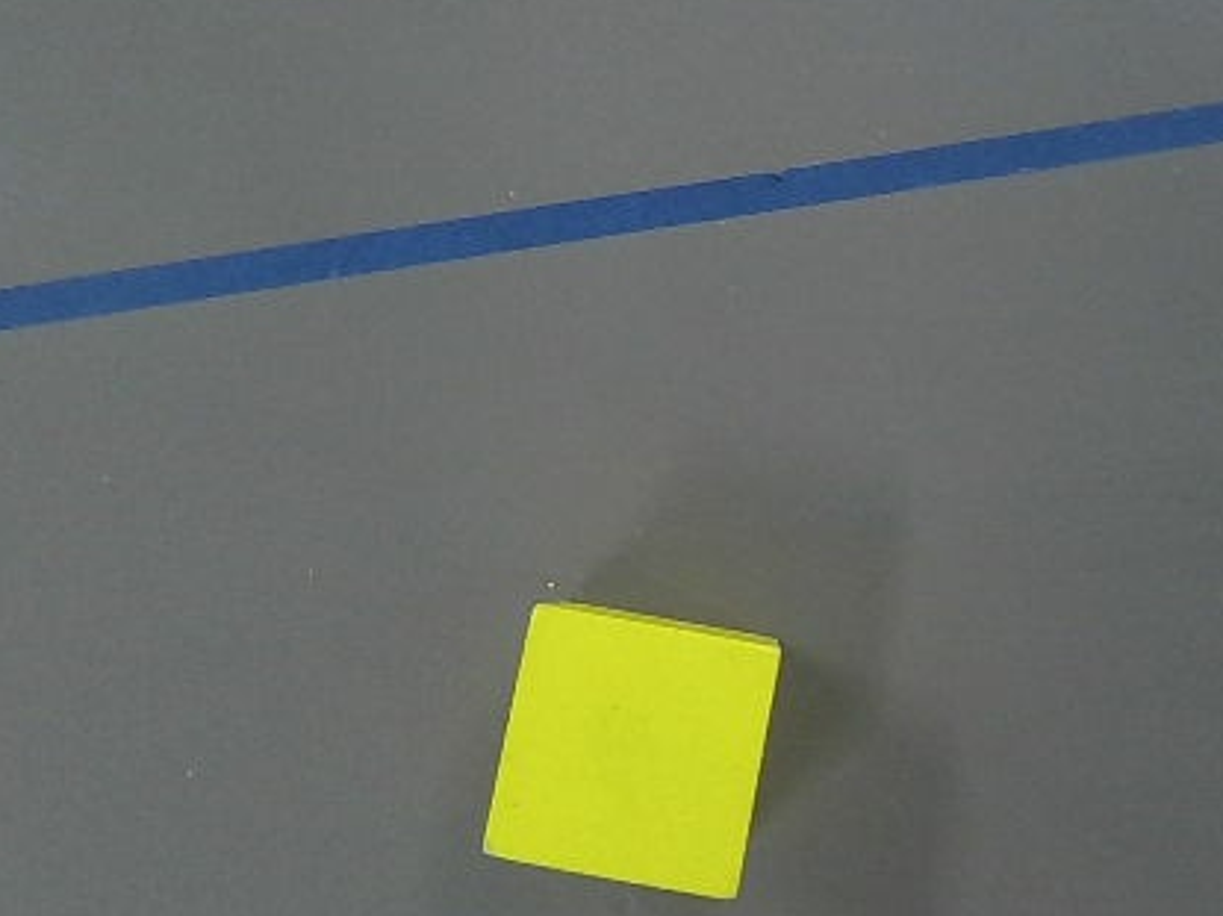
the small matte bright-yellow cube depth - 27.2 cm
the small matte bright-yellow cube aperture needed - 5.1 cm
